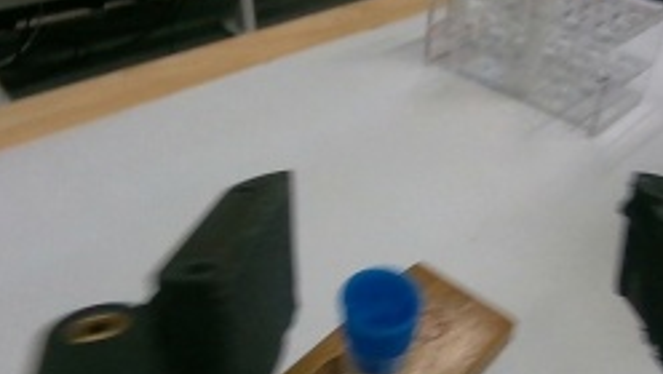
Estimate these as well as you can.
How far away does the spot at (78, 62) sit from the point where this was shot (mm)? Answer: 1851 mm
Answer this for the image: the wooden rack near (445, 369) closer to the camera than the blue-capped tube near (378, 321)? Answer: no
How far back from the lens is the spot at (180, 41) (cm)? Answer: 198 cm
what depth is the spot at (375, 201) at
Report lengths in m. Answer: 0.33 m
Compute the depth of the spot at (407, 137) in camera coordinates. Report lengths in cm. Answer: 38 cm
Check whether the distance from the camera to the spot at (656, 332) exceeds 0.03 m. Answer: yes
